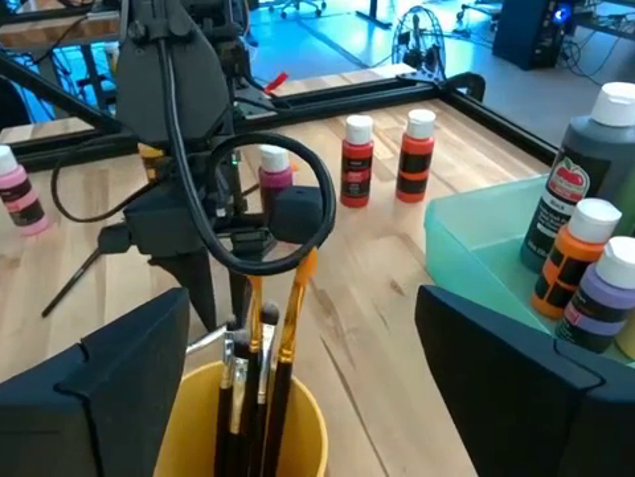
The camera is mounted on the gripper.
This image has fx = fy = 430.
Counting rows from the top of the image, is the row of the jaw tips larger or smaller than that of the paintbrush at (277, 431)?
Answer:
Smaller.
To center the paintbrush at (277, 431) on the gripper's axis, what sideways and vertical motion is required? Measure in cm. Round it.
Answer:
Left: 1 cm / down: 10 cm.
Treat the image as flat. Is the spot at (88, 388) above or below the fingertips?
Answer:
Below.
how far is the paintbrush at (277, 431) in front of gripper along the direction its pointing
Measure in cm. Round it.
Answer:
Approximately 5 cm.
